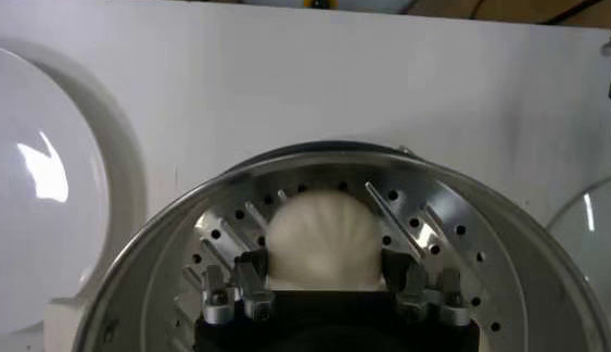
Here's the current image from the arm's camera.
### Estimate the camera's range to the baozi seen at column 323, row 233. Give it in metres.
0.233 metres

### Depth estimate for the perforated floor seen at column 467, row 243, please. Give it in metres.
0.245 metres

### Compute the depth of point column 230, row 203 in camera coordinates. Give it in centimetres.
24.7 centimetres

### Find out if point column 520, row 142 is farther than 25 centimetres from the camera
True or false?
True

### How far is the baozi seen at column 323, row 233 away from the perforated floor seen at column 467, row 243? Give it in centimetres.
10.0 centimetres

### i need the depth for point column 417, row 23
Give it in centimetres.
37.8 centimetres

